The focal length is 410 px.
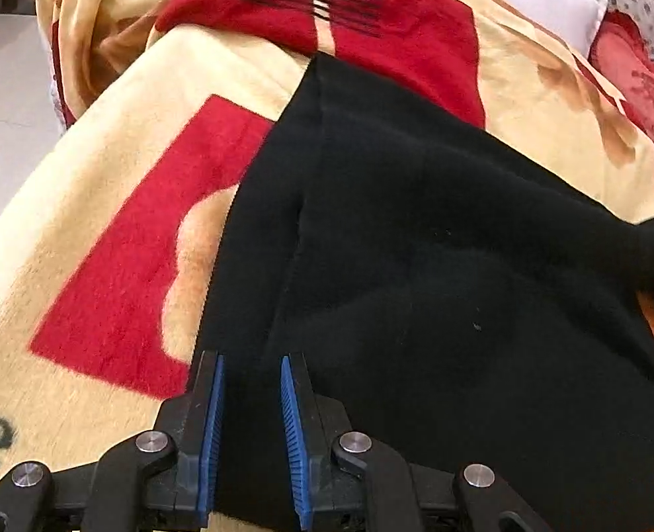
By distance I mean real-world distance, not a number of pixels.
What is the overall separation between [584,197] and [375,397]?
0.234m

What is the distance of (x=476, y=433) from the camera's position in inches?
5.42

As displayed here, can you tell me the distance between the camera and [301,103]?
19.7cm

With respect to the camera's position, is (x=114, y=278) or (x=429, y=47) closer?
(x=114, y=278)

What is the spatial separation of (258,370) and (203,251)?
0.053 meters

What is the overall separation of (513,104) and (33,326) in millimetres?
337

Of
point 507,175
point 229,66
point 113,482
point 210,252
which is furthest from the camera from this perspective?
point 229,66

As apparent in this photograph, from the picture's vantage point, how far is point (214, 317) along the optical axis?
0.431ft

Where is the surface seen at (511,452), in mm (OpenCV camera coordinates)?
(76, 72, 138)

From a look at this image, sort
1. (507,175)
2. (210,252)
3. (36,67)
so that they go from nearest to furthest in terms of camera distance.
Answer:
(210,252)
(507,175)
(36,67)

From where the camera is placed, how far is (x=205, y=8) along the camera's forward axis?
0.743ft

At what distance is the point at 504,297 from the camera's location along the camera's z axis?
169mm

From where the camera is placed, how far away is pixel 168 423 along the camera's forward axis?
0.082 metres

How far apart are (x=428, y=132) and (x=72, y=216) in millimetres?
179

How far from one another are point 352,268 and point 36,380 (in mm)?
116

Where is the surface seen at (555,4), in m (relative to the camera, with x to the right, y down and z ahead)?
(0.510, -0.531, 0.624)

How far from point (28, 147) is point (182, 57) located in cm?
79.0

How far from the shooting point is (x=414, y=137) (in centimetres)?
19.3

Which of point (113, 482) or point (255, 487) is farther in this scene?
point (255, 487)

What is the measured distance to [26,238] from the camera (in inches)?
4.76

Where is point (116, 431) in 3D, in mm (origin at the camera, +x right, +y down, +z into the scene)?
(-63, 51, 105)

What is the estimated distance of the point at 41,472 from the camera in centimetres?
5.6
